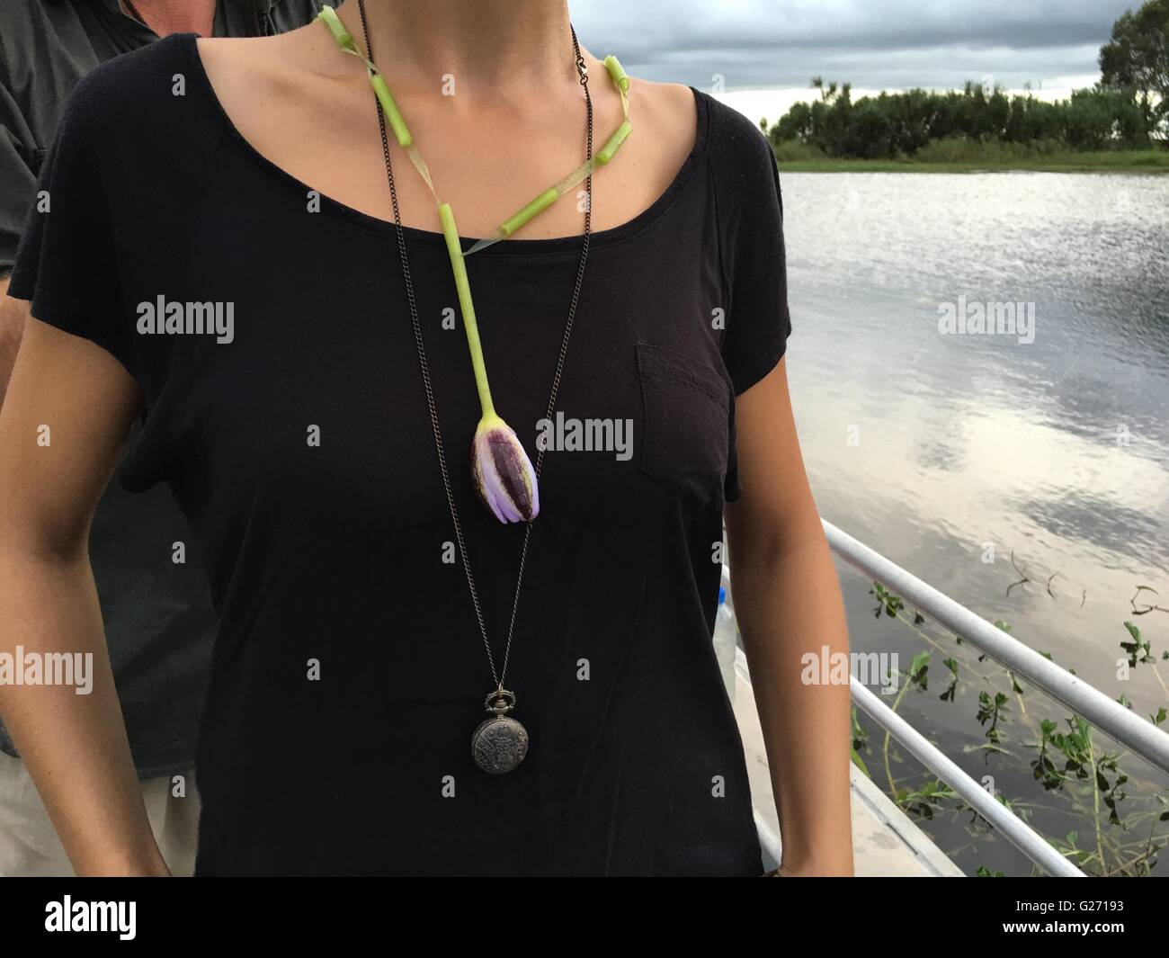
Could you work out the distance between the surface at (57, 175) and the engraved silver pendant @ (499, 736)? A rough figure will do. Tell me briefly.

It comes to 378 mm.

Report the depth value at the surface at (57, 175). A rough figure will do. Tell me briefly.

Maybe 858 mm.

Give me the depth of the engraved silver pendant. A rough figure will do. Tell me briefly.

The camera is 872 mm from the engraved silver pendant.

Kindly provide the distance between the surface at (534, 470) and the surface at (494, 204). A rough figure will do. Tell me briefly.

It comes to 158 mm.

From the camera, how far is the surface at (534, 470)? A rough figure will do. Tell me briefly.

Its depth is about 863 mm.

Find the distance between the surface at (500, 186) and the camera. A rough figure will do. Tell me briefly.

Roughly 921 mm.

